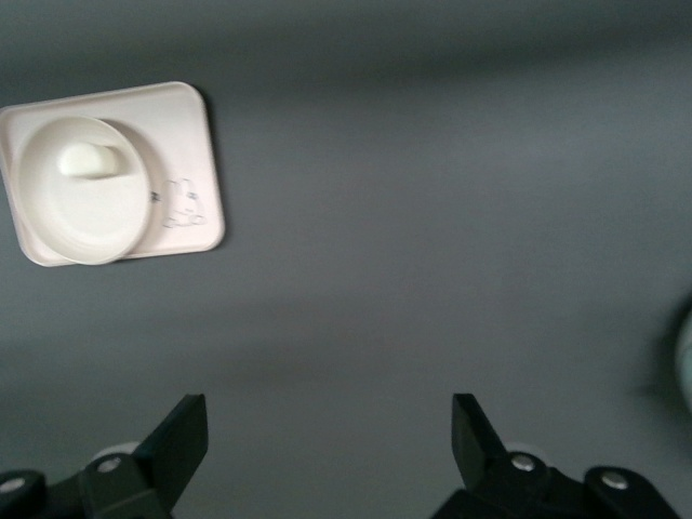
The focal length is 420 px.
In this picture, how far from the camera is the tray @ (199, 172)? Looks like 553 mm.
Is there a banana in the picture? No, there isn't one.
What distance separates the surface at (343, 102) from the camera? It's about 520 mm away.
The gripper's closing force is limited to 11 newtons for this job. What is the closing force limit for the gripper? The closing force limit is 11 newtons.
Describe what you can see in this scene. A pale tray with a small animal drawing sits on a plain dark grey surface, holding a round white dish with a small white piece in it. Two black gripper fingers reach in from the bottom, and part of a pale object shows at the right edge.
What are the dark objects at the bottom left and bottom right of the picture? They are the black fingers of a gripper.
